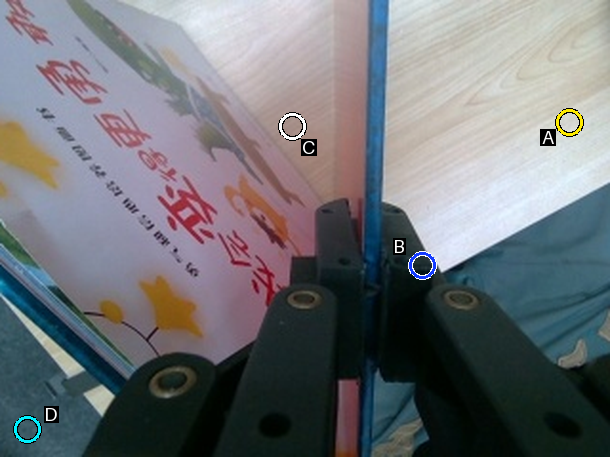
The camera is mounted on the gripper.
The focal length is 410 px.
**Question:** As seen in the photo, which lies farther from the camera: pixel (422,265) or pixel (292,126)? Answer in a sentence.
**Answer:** Pixel (292,126) is the more distant one.

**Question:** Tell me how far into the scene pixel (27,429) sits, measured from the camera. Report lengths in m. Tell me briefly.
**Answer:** Roughly 1.184m from the viewpoint.

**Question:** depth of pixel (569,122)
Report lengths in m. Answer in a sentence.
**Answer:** Pixel (569,122) sits about 0.360m away.

